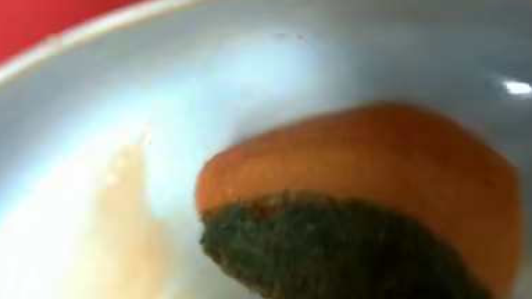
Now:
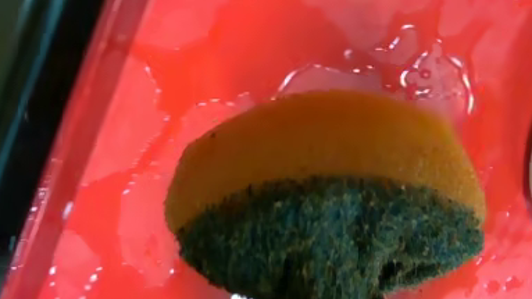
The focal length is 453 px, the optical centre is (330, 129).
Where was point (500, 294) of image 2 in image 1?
out of view
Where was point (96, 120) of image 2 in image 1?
out of view
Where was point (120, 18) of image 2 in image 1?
out of view
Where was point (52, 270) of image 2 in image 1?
out of view
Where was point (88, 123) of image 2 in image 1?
out of view
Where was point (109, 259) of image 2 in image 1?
out of view
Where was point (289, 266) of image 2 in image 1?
on the gripper
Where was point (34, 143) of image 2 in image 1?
out of view
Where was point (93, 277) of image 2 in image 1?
out of view
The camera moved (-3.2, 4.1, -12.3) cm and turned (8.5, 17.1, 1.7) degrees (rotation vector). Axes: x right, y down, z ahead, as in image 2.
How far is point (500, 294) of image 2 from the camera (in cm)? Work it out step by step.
Same point in image 1: out of view, so can't triangulate
Depth by eye ≈ 32.2 cm
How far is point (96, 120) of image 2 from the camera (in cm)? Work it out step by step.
Same point in image 1: out of view, so can't triangulate
Depth by eye ≈ 15.7 cm
